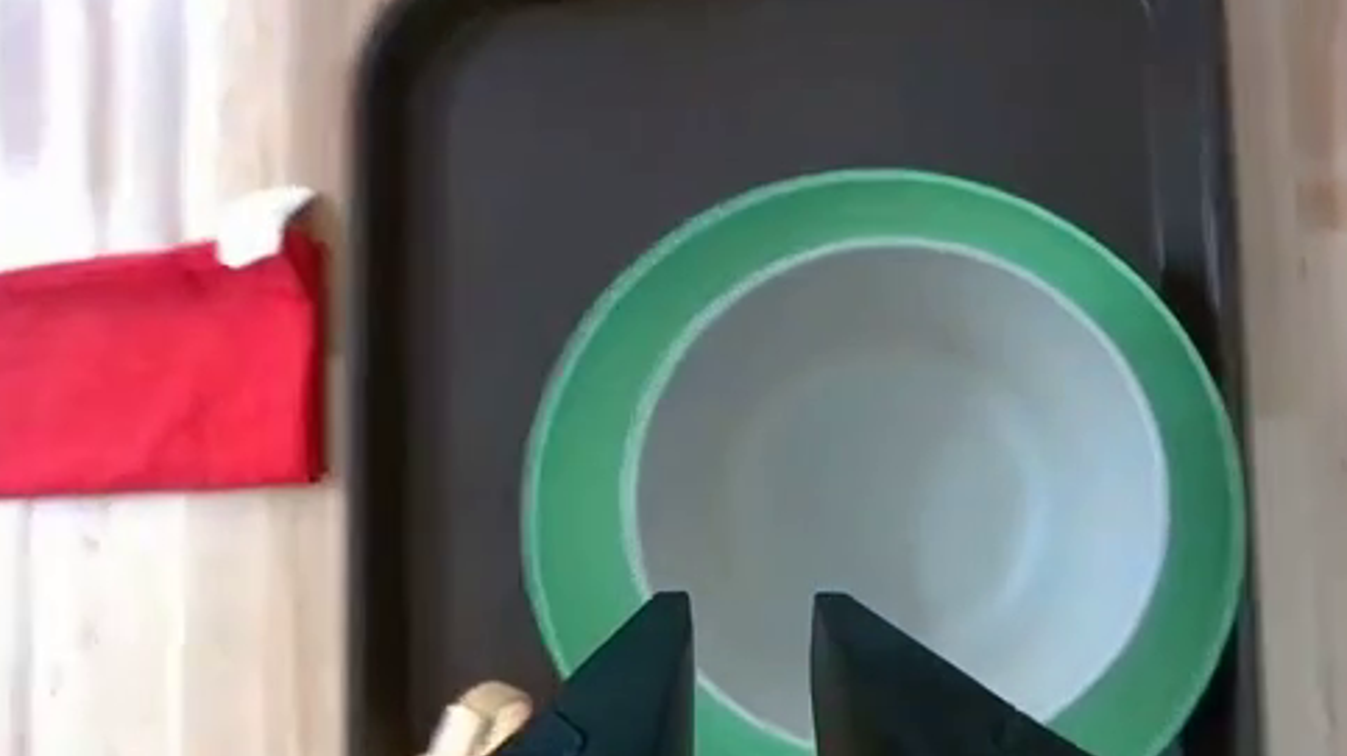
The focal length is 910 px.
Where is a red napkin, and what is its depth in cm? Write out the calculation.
Pixel: (126, 366)
Endpoints: (125, 255), (133, 490)
Size in the image = sqrt((133 - 125)^2 + (490 - 255)^2) = 235 px
Actual size: about 11.4 cm
Depth = focal length * actual size / size in the image = 910 * 11.4 / 235 = 44.1 cm
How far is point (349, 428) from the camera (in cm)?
39.5
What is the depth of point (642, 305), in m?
0.354
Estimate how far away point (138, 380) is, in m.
0.432
